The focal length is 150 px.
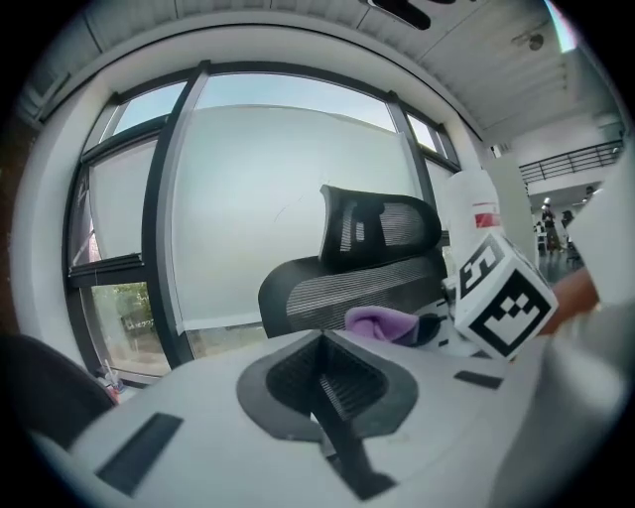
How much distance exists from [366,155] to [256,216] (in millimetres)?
831

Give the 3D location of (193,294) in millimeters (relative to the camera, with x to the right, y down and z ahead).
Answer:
(-601, 193, 585)

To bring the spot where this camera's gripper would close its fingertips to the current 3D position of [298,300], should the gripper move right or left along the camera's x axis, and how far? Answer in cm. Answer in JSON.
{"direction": "left", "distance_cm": 4.2}

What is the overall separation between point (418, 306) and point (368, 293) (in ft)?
0.550

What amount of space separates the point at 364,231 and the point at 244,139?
33.56 inches

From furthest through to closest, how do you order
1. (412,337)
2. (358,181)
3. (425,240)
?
(358,181) > (425,240) > (412,337)

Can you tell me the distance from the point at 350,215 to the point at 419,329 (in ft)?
0.801

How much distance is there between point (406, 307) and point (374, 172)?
917 millimetres

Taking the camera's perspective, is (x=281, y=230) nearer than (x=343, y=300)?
No

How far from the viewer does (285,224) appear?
0.727 metres

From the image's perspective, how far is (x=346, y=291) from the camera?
0.281 metres

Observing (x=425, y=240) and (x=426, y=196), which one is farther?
(x=426, y=196)

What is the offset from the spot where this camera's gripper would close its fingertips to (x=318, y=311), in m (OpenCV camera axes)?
(-0.008, 0.045, 0.139)

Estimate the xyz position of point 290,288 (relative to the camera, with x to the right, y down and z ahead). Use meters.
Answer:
(-0.047, 0.056, 0.238)

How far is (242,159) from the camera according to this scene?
2.174 feet

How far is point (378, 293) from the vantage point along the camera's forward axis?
1.015 ft

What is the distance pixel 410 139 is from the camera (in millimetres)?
963

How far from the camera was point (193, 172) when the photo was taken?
583 mm

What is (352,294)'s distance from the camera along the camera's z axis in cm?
28.5

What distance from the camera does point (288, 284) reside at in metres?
0.238

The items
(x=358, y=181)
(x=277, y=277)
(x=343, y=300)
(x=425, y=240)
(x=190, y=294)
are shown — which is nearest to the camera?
(x=277, y=277)

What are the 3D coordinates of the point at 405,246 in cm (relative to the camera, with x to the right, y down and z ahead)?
(22.4, -2.0, 35.8)

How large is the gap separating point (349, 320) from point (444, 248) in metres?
1.316

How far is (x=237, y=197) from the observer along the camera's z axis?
0.659 metres

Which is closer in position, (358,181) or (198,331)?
(198,331)

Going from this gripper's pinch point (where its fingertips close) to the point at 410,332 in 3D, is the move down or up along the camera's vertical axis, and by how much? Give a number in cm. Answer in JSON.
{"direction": "down", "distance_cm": 5.1}

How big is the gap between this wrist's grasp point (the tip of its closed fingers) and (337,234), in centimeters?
14.4
